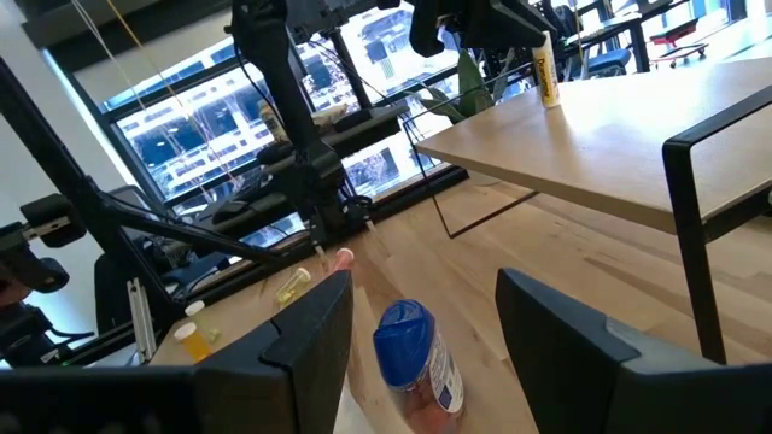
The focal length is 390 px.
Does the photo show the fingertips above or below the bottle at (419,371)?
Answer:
above
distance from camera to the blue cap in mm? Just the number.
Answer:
259
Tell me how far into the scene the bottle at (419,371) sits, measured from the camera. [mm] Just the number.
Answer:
259
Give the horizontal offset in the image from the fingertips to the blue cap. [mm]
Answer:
left: 3
